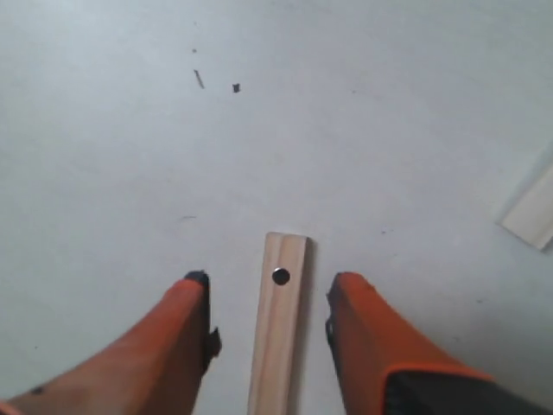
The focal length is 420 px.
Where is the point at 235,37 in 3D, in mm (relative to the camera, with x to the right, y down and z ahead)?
(-17, -65, 183)

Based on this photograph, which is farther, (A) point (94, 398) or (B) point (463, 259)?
(B) point (463, 259)

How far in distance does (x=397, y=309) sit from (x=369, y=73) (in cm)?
9.9

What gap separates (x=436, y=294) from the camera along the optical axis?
6.99 inches

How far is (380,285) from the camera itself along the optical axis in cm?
18.1

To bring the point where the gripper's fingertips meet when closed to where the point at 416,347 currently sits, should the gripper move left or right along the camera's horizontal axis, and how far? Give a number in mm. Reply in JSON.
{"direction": "right", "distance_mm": 27}

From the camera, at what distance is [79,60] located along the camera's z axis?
0.192 m

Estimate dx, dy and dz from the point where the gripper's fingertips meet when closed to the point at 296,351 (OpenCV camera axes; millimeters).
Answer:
(10, 39, 68)

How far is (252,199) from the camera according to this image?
185mm

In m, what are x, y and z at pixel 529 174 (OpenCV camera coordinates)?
(0.097, -0.006, 0.165)

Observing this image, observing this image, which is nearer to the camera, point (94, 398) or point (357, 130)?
point (94, 398)

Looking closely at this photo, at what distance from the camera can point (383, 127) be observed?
0.175 metres

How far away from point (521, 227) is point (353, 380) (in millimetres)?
107

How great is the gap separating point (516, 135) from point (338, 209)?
74 mm

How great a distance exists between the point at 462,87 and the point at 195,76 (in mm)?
110

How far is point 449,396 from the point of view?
6.5 cm

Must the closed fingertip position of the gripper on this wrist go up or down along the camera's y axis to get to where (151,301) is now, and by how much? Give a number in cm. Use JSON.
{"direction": "down", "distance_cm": 2.0}

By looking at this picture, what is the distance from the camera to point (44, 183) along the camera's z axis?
0.662 ft

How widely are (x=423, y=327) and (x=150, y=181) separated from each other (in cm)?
13.4

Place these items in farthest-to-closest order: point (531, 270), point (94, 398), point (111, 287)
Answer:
point (111, 287)
point (531, 270)
point (94, 398)

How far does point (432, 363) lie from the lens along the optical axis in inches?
2.98

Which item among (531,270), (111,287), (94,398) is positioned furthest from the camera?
(111,287)

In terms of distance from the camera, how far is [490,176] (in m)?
0.169

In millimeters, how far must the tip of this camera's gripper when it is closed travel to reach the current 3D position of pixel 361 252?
71

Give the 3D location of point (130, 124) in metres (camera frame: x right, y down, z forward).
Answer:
(-0.065, -0.029, 0.191)

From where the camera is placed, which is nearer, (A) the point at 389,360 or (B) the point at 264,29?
(A) the point at 389,360
